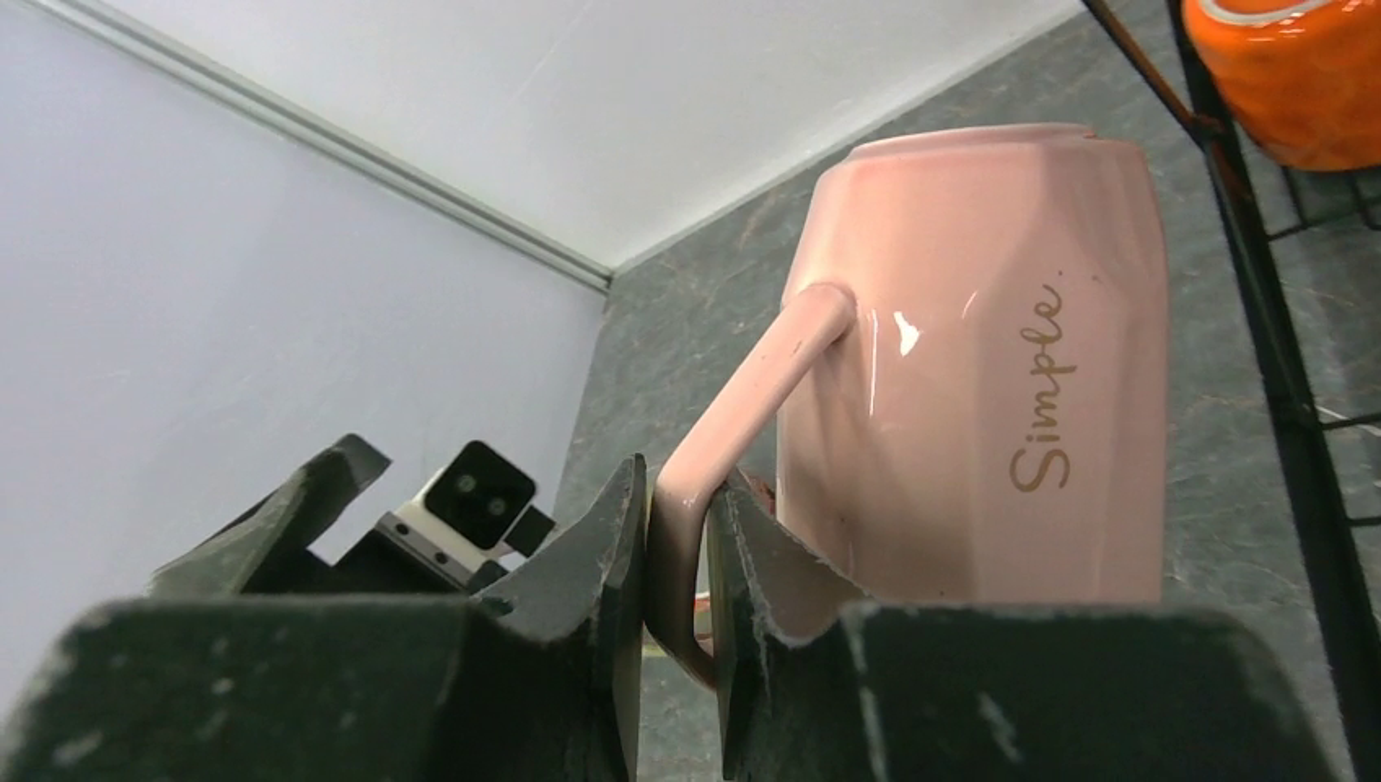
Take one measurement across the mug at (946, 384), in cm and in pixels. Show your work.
Real size ≈ 8.3 cm
Endpoints: (688, 433), (1166, 343)
Apparent size = √((1166 − 688)² + (433 − 343)²) = 486 px
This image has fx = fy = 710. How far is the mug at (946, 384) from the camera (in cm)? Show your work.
Distance = focal length × real size ÷ apparent size = 710 × 8.3 ÷ 486 = 12.1 cm
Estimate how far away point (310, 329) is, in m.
0.786
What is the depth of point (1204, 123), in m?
0.254
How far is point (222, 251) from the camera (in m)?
0.746
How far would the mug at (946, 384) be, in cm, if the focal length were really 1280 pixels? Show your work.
Distance = focal length × real size ÷ apparent size = 1280 × 8.3 ÷ 486 = 21.9 cm
